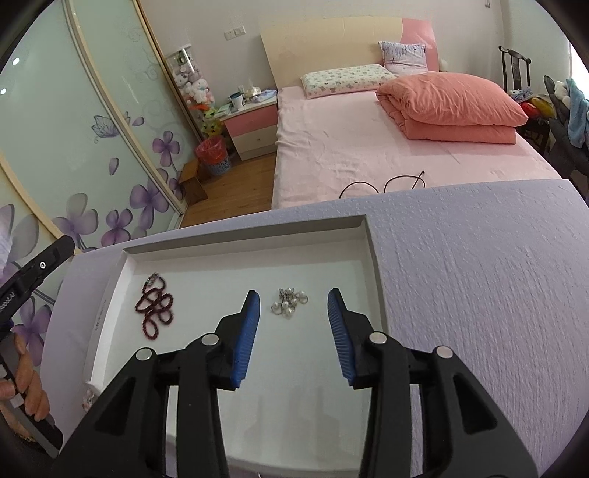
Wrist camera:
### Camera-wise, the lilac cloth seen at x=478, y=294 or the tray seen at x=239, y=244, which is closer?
The lilac cloth is closer.

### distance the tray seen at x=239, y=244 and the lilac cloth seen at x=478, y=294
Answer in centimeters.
About 24.3 centimeters, straight-line.

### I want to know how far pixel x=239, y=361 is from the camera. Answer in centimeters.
Depth: 7.2 centimeters.

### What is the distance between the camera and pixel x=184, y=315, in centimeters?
Pixel x=184, y=315 sits about 21.1 centimeters away.

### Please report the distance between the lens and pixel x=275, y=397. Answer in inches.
It's roughly 5.7 inches from the lens.

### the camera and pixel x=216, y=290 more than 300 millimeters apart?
No.

